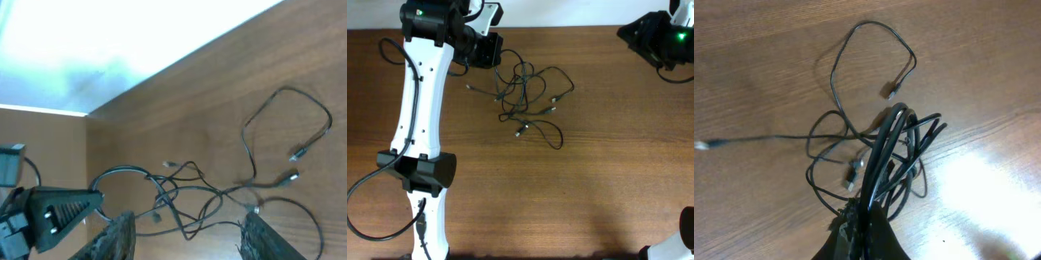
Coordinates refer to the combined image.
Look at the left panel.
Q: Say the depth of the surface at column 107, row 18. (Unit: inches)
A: 19.1 in
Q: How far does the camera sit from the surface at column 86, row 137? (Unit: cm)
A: 109.2 cm
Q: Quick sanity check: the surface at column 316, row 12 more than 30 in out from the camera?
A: nope
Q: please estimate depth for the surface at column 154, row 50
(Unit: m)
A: 0.616 m
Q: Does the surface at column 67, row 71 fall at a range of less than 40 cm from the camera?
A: nope
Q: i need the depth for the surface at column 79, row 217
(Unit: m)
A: 0.326 m
